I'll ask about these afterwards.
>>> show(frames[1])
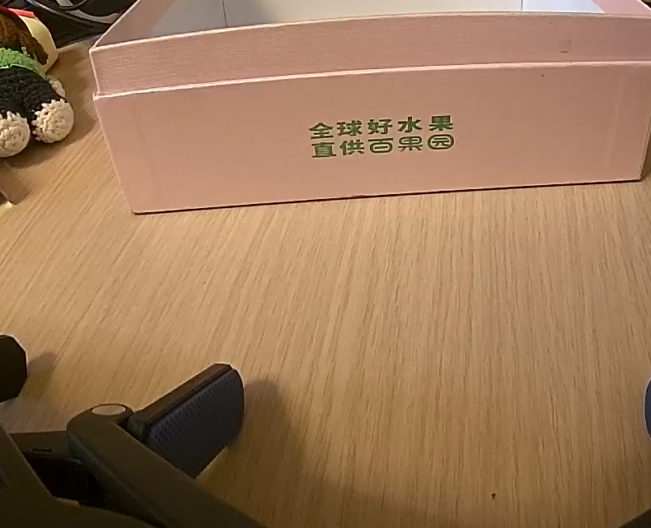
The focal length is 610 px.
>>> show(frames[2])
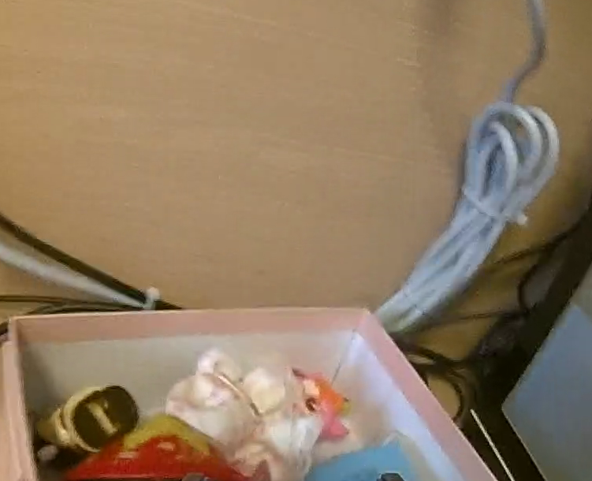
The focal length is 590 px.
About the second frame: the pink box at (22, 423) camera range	193 millimeters.
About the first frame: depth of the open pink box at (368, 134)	204 millimeters.
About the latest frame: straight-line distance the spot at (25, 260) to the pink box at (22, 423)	115 millimeters.
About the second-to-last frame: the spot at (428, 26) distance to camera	180 millimeters.
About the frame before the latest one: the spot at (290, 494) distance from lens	142 millimeters.
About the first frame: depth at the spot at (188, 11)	290 millimeters.
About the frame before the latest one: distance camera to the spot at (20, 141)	266 millimeters.
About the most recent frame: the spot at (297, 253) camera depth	358 millimeters.
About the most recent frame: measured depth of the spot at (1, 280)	314 millimeters.
